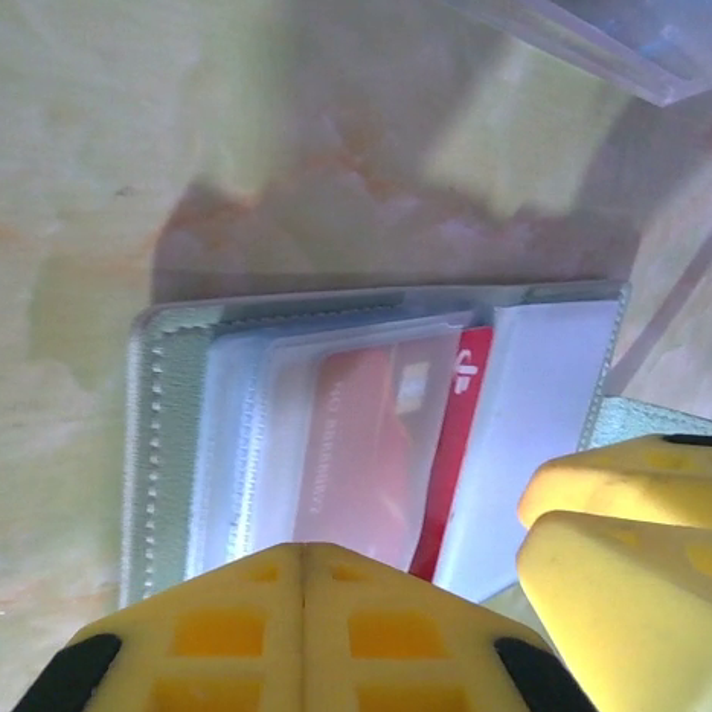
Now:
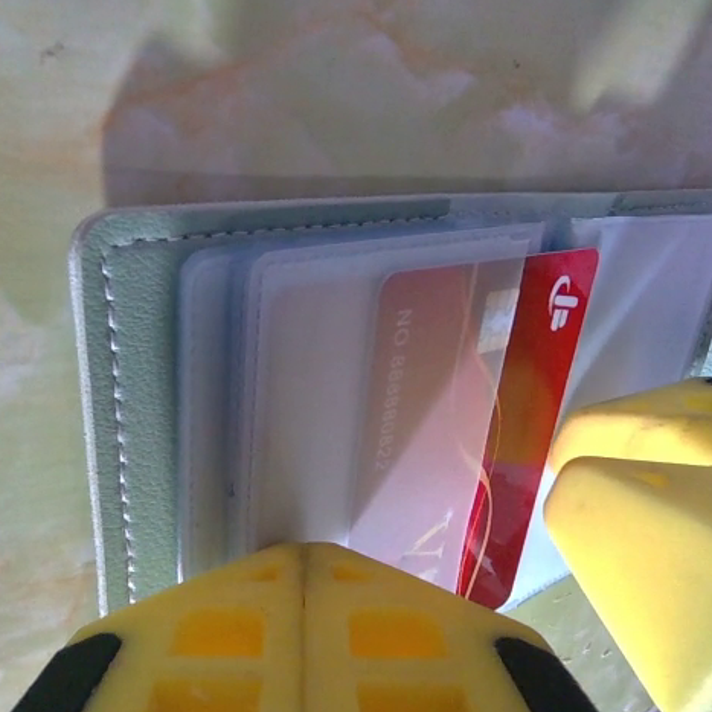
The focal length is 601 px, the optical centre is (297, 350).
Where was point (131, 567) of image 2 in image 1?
[148, 582]
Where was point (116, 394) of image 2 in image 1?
[154, 442]
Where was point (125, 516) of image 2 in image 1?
[149, 539]
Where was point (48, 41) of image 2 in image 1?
[120, 185]
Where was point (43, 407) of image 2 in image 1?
[85, 455]
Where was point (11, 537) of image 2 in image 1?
[48, 561]
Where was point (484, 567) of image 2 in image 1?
hidden
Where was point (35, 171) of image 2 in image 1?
[101, 277]
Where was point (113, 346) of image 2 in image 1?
[155, 406]
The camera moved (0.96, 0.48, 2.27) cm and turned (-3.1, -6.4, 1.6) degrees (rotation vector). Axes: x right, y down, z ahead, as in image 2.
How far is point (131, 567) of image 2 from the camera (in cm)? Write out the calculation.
Same point in image 1: (148, 582)
Lens distortion: small
Without the rotation = (148, 582) rotated by (3.1, 6.4, -1.6) degrees = (226, 544)
Disparity in x = 226 − 131 = 95 px
Pixels from centre = 226 − 297 = -71 px
Depth = (focal length × move right − pixels from centre × move ahead) ÷ disparity = (601 × 0.96 − (-71) × 2.27) ÷ 95 = (576.96 − (-161.17)) ÷ 95 = 738.13 ÷ 95 = 7.8 cm
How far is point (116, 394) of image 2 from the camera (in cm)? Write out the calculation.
Same point in image 1: (154, 442)
Lens distortion: small
Without the rotation = (154, 442) rotated by (3.1, 6.4, -1.6) degrees = (226, 410)
Disparity in x = 226 − 116 = 110 px
Pixels from centre = 226 − 297 = -71 px
Depth = (focal length × move right − pixels from centre × move ahead) ÷ disparity = (601 × 0.96 − (-71) × 2.27) ÷ 110 = (576.96 − (-161.17)) ÷ 110 = 738.13 ÷ 110 = 6.7 cm
